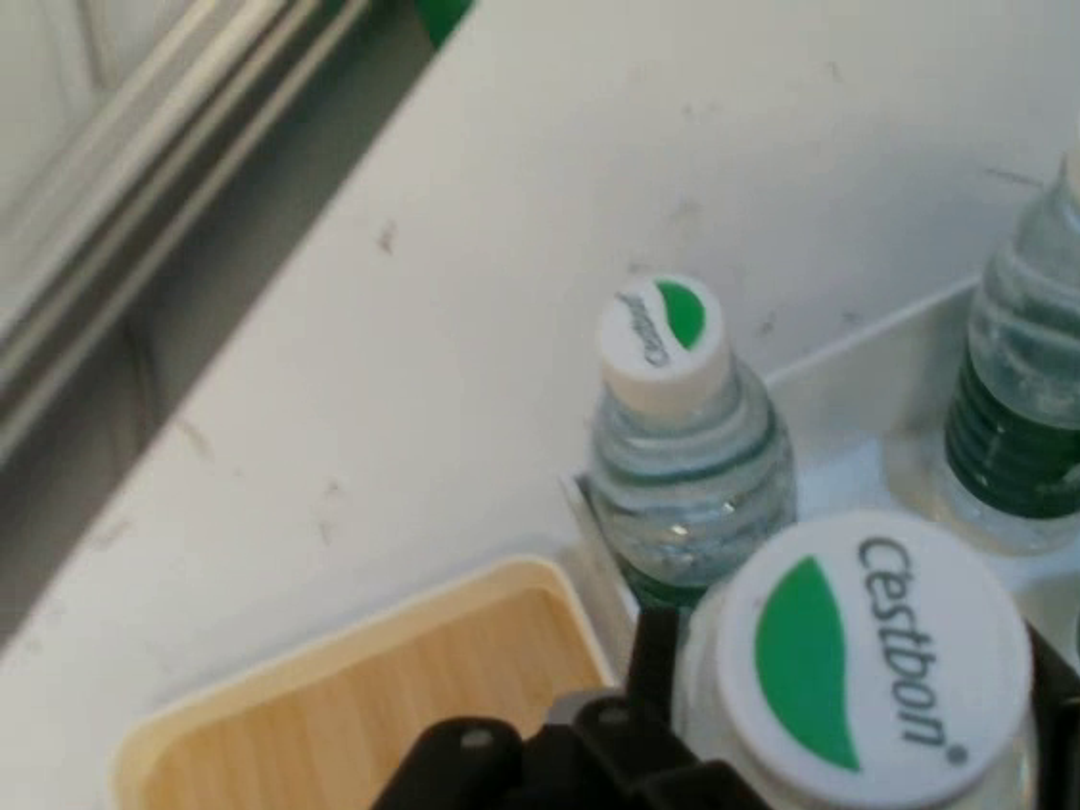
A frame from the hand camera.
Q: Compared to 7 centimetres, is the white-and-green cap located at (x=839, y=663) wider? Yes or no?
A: No
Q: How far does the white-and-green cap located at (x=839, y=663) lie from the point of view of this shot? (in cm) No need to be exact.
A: Around 15 centimetres
